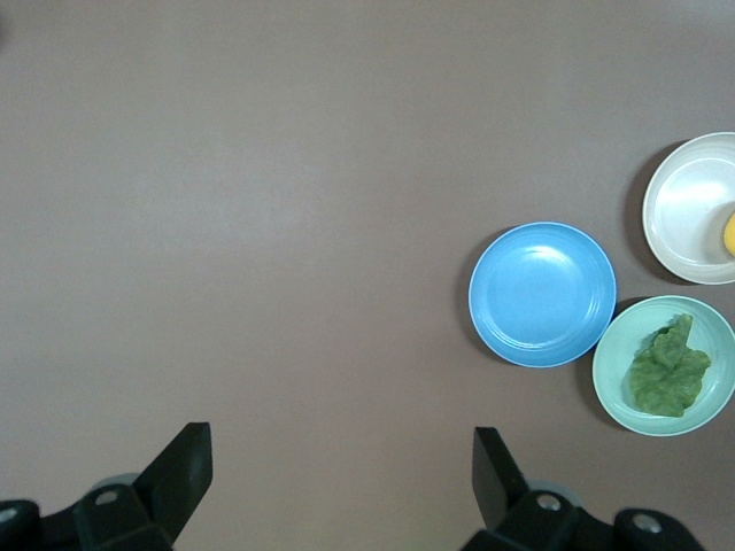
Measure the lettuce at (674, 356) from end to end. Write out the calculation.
Actual size: about 14.5 cm
Endpoints: (650, 414), (691, 317)
Size in the image = sqrt((691 - 650)^2 + (414 - 317)^2) = 105 px
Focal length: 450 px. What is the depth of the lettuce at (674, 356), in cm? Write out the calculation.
Depth = focal length * actual size / size in the image = 450 * 14.5 / 105 = 62.1 cm
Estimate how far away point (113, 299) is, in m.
0.634
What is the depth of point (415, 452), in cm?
64.6
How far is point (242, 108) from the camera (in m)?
0.602
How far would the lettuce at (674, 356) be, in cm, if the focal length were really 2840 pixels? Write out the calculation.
Depth = focal length * actual size / size in the image = 2840 * 14.5 / 105 = 392.2 cm
